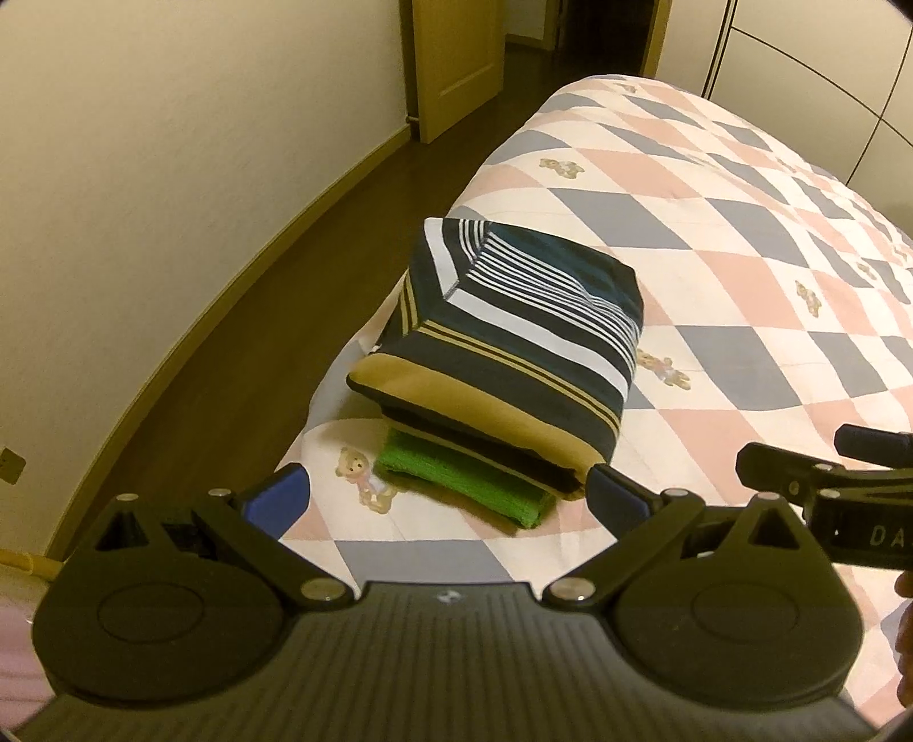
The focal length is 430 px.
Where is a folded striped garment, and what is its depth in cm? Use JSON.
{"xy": [513, 342], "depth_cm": 35.9}
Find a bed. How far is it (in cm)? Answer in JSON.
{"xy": [740, 274], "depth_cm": 53.2}
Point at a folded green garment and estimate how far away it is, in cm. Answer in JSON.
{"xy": [461, 484], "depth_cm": 36.7}
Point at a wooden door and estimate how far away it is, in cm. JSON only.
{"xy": [456, 57], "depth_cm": 149.2}
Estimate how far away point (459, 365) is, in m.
0.339
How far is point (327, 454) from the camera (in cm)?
41.5
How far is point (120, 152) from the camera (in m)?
0.656
